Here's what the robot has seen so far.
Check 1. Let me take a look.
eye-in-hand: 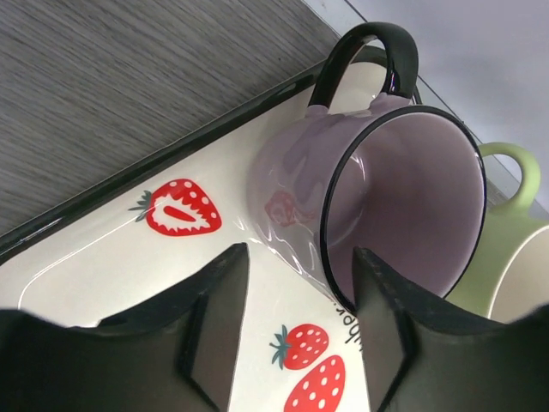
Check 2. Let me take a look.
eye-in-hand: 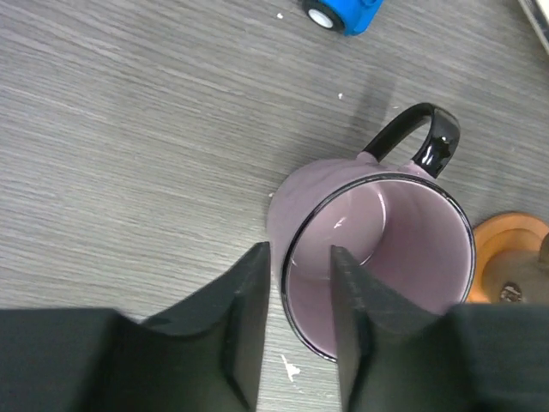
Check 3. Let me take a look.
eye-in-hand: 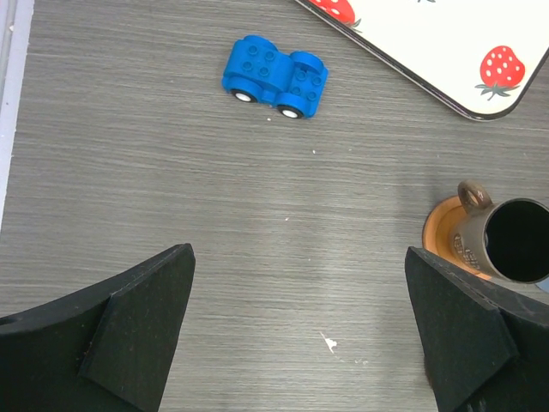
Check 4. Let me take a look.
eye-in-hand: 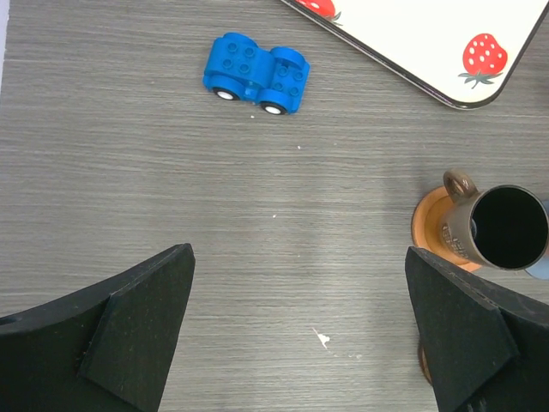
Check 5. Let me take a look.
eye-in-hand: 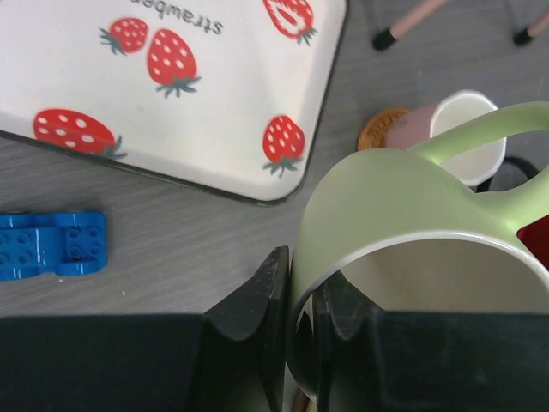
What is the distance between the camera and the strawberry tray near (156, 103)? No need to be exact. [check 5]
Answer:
371 millimeters
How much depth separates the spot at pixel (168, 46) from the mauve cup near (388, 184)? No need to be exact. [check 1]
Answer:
31 millimeters
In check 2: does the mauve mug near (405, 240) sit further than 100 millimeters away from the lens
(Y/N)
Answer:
Y
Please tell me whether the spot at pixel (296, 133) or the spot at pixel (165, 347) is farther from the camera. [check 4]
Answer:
the spot at pixel (296, 133)
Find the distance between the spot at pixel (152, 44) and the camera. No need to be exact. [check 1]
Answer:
176 millimeters
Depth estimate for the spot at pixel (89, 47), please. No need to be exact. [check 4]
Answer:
383 millimeters
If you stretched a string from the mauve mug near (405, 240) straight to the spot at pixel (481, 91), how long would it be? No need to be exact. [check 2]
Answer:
112 millimeters
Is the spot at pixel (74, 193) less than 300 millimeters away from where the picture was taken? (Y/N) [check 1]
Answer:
Y
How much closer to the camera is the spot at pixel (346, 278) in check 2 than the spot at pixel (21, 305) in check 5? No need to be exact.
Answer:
254 millimeters
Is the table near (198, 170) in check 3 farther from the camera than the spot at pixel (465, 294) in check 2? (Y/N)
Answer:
Y
